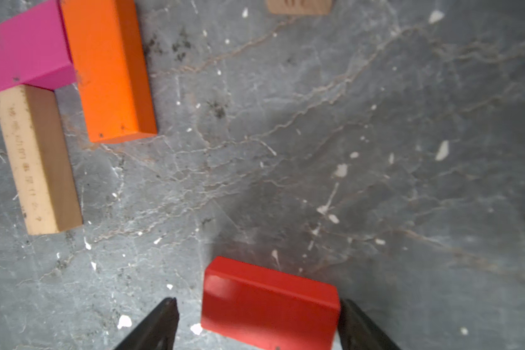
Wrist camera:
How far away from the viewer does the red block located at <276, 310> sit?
9.1 cm
